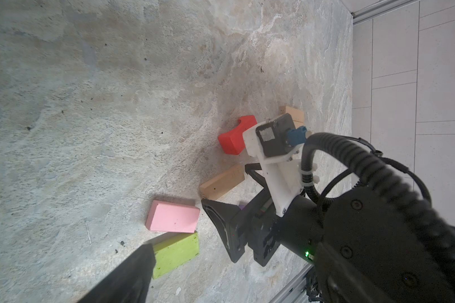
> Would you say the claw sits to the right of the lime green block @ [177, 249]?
Yes
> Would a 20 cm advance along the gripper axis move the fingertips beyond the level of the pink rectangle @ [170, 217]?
Yes
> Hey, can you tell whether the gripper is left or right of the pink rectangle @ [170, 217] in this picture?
right
